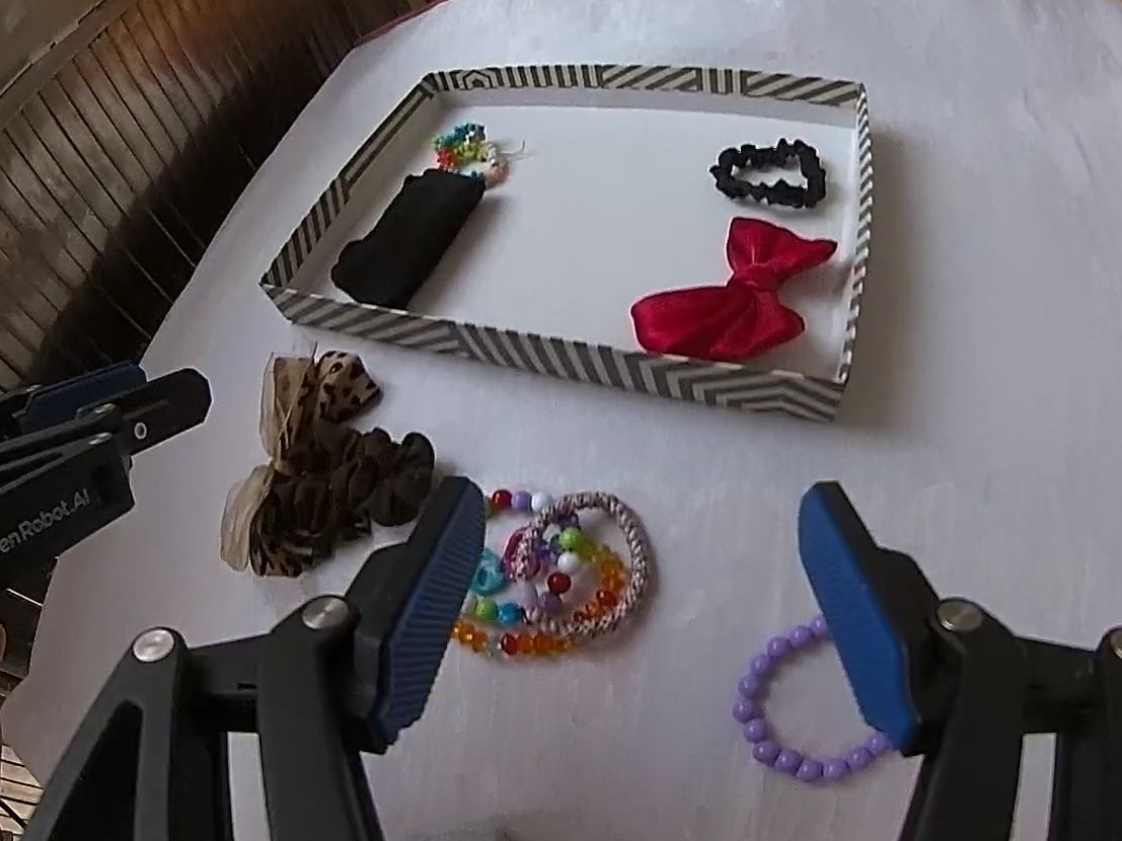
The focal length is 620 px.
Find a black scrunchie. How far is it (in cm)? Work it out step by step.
Position in the image: (791, 151)
Edge pixels: (712, 166), (825, 177)
Size in pixels = √((825 - 712)² + (177 - 166)²) = 114 px
Real size ≈ 6.7 cm
Distance = focal length · real size / size in pixels = 620 · 6.7 / 114 = 36.4 cm
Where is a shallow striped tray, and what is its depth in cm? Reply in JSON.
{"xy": [509, 348], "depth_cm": 28.2}
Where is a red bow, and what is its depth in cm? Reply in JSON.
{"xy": [734, 320], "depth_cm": 27.4}
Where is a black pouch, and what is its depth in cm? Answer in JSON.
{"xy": [385, 265], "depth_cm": 32.0}
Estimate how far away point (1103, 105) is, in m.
0.359
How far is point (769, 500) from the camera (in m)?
0.246
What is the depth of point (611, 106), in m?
0.425
